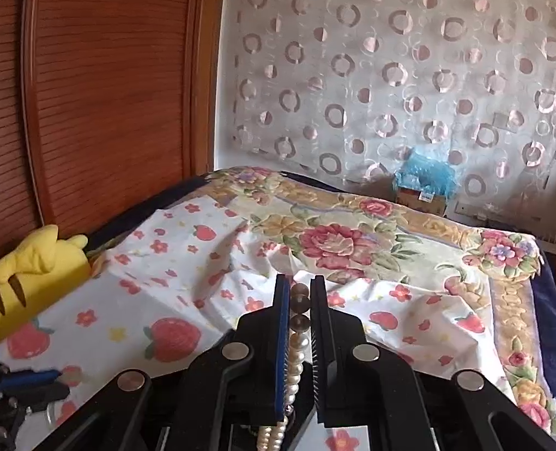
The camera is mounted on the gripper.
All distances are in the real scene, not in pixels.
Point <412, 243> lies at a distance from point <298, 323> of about 3.8 ft.
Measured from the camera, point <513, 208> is 5.5 ft away.
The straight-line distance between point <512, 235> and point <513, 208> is 2.4 ft.
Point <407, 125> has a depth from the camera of 6.0 ft.
